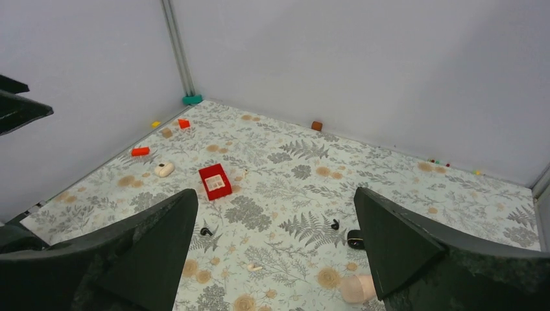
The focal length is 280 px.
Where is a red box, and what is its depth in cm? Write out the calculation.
Location: (213, 171)
Endpoints: (204, 185), (226, 177)
Apparent span = sqrt((226 - 204)**2 + (185 - 177)**2) = 23 px
Physical span ~ 6.6 cm
Depth = focal length * physical span / apparent span = 280 * 6.6 / 23 = 80.3 cm
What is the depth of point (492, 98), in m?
0.667
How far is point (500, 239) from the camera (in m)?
0.613
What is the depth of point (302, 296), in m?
0.534
